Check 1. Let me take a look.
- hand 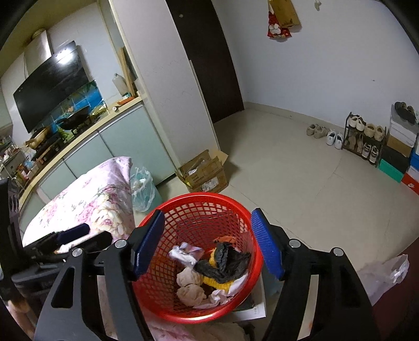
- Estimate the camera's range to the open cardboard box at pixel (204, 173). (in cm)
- 102.6 cm
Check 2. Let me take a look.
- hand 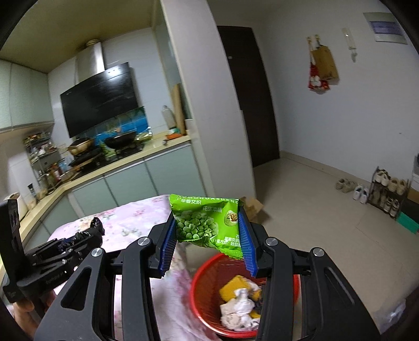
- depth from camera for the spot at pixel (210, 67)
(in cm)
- 82.8 cm
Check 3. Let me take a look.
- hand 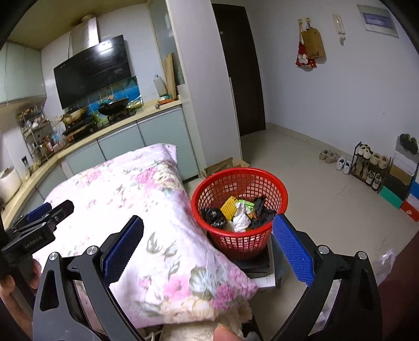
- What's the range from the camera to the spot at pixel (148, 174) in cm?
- 44.4 cm
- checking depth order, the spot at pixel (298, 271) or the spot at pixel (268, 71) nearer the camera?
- the spot at pixel (298, 271)
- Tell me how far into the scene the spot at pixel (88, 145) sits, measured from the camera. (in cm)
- 101.4 cm
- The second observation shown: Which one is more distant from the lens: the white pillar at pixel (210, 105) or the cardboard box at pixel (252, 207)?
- the cardboard box
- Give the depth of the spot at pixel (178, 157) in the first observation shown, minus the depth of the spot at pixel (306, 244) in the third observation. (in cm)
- 98.9 cm
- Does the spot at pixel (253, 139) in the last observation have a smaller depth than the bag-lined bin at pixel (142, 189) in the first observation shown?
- no
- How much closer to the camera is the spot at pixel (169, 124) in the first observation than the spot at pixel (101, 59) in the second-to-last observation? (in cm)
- 16.3 cm
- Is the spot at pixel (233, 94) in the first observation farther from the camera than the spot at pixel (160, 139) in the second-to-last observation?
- yes
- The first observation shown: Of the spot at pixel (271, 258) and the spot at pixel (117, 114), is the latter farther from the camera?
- yes
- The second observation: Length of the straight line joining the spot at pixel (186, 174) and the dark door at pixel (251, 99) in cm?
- 136.0 cm
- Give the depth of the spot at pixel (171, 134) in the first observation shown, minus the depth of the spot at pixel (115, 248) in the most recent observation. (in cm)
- 88.8 cm
